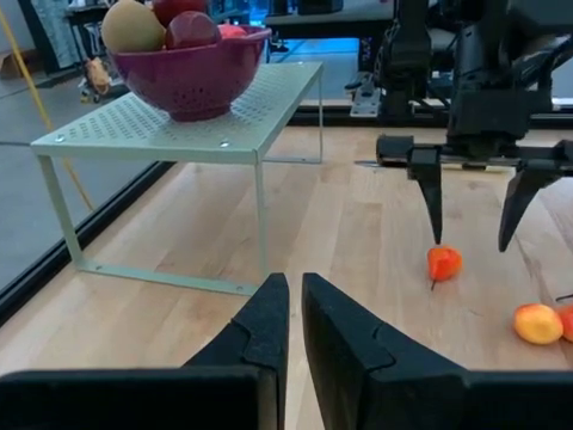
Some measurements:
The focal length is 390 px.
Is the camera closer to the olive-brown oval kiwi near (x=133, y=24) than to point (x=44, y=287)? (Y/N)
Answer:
Y
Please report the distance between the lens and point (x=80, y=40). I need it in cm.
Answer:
470
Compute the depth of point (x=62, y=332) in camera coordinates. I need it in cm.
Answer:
34
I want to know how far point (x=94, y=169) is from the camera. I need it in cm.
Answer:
276
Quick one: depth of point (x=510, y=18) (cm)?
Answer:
29
